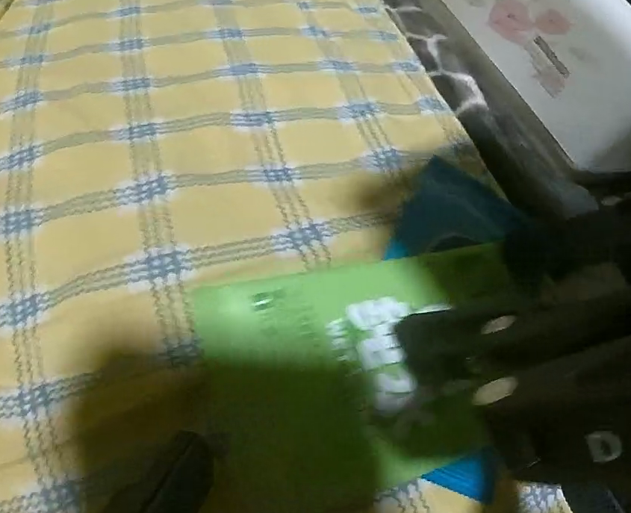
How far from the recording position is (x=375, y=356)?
136 mm

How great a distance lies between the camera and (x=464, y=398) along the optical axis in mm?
136

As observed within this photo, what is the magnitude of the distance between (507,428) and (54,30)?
230 mm

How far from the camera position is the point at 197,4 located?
0.661 feet

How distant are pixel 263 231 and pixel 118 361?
0.061 meters

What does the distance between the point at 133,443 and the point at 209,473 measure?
23 millimetres

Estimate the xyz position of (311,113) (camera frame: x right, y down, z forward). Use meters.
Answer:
(-0.003, -0.059, 0.182)

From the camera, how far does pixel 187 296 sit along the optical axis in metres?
0.131

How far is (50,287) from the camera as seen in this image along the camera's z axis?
12.0 centimetres

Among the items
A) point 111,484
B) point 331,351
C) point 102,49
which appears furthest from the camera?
point 102,49

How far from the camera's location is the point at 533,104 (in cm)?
19.9

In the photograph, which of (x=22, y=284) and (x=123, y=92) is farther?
(x=123, y=92)

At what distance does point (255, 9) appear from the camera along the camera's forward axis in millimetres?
210

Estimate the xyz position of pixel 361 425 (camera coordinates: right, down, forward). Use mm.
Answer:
(13, 48, 125)

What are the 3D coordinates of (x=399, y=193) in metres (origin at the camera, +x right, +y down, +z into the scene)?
(0.032, -0.024, 0.173)

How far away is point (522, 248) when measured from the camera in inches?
6.30

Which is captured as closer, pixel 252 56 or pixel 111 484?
pixel 111 484

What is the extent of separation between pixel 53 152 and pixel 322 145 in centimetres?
10.2

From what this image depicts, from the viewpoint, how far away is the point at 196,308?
0.130 metres

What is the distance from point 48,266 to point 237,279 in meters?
0.060

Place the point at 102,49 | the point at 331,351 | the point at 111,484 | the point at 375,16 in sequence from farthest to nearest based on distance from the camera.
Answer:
the point at 375,16 → the point at 102,49 → the point at 331,351 → the point at 111,484

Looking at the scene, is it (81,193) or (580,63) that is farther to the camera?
(580,63)

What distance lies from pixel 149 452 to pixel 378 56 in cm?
20.2
